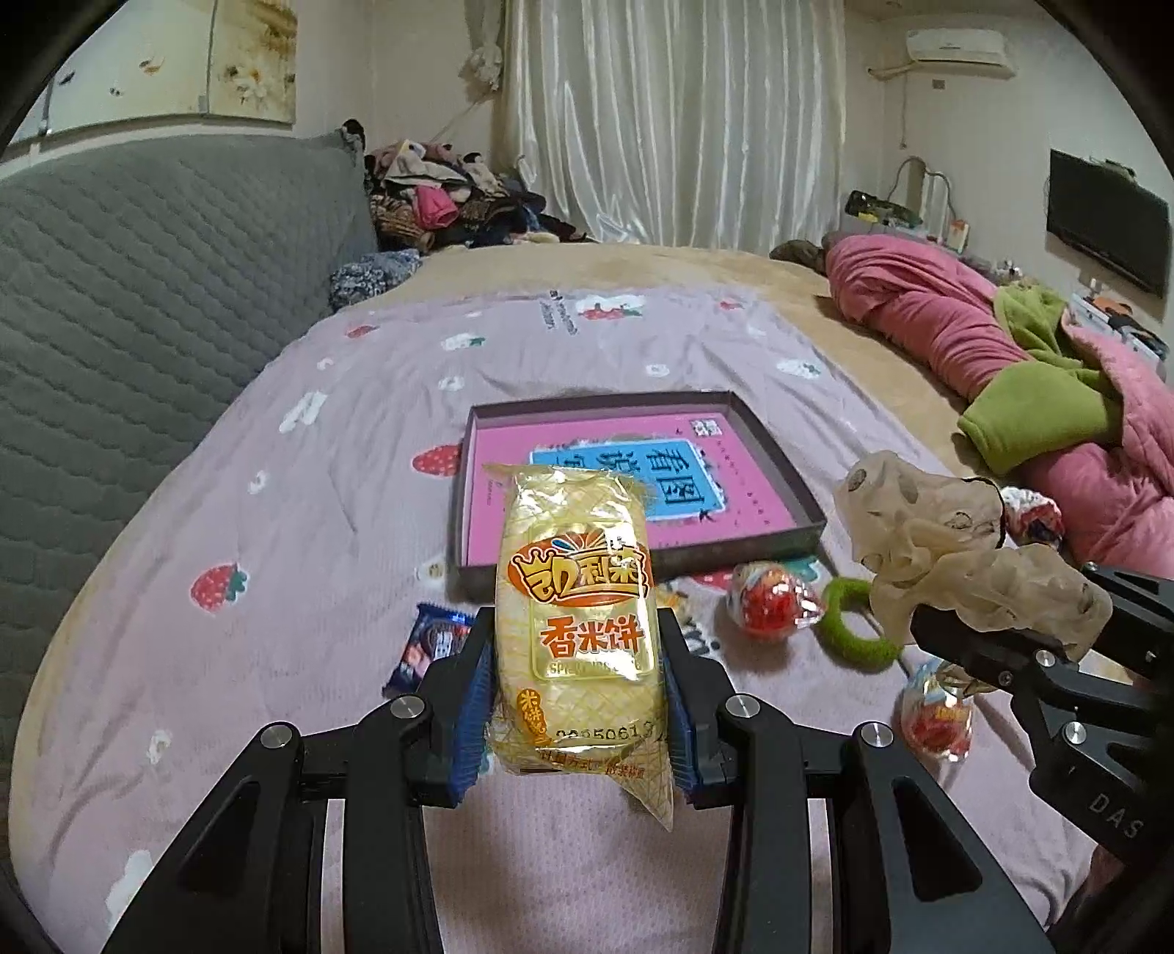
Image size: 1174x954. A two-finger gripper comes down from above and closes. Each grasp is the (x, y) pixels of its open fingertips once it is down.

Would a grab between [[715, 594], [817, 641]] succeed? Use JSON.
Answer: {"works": true}

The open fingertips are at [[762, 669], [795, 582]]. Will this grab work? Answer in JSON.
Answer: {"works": true}

